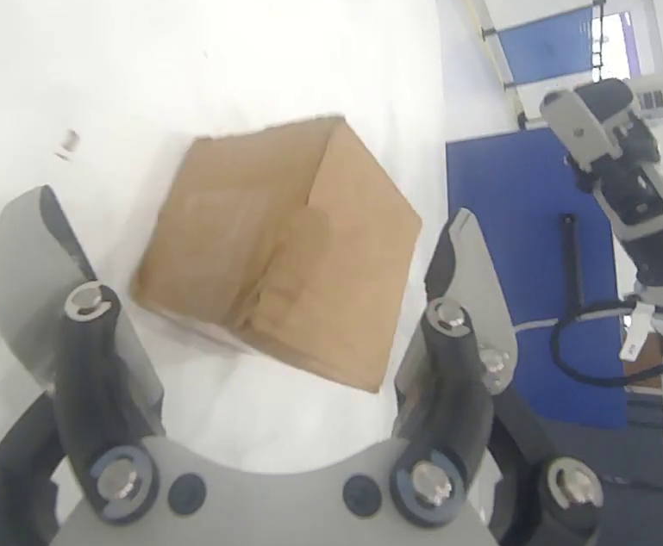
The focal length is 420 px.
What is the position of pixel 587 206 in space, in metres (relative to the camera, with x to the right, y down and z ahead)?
(0.343, -0.090, 0.580)

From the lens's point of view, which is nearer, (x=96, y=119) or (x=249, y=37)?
(x=96, y=119)

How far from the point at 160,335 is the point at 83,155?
82mm

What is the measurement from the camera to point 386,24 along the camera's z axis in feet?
1.363

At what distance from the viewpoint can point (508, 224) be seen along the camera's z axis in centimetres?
60.2

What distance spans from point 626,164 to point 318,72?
0.687 ft

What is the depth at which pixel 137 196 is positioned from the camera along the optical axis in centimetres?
16.3

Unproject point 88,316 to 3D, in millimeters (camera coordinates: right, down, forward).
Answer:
(-47, 9, 76)

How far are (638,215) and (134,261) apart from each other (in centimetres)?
30.3

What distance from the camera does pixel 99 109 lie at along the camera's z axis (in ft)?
0.477

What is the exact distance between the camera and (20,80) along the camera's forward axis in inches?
4.68

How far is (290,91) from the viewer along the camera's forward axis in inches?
10.32

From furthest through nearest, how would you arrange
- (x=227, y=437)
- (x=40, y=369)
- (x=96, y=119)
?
(x=227, y=437)
(x=96, y=119)
(x=40, y=369)

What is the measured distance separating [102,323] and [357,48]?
354mm

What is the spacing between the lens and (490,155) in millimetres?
618

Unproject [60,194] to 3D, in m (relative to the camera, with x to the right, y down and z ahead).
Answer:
(-0.097, -0.027, 0.135)

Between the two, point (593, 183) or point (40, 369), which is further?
point (593, 183)

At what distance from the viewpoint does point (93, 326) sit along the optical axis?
7.5 cm

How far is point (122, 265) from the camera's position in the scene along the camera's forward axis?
6.25 inches

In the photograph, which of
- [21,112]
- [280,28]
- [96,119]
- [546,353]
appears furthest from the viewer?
[546,353]

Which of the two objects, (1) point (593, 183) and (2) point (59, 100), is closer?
(2) point (59, 100)

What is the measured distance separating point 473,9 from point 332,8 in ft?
15.435
